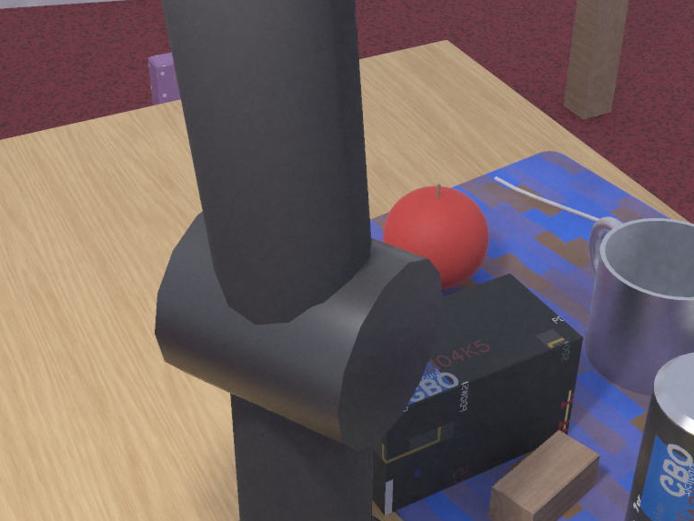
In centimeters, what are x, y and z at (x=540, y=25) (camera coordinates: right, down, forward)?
(46.9, -56.8, 278.6)

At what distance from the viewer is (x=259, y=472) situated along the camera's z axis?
494 mm

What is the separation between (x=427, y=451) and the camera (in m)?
0.634

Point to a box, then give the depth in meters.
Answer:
(479, 393), 0.631 meters

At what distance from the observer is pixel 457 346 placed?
2.114 ft

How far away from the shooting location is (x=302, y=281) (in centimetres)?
42.1

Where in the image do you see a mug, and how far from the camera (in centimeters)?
(637, 315), 69.9 centimeters

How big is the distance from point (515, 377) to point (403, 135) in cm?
39.8

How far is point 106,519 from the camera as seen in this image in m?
0.646

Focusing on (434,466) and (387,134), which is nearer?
(434,466)

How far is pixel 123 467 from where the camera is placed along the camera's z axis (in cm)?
67.8

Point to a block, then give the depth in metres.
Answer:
(544, 485), 0.630 metres

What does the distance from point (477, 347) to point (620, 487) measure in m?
0.120

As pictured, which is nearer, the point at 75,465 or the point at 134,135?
the point at 75,465

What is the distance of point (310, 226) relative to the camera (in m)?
0.404

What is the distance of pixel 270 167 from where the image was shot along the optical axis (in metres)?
0.384

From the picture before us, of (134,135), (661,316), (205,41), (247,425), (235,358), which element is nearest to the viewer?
(205,41)

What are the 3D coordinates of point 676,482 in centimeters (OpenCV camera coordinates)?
(15.9, 10.7, 55.5)

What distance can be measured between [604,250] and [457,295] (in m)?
0.107

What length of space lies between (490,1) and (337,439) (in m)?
2.591
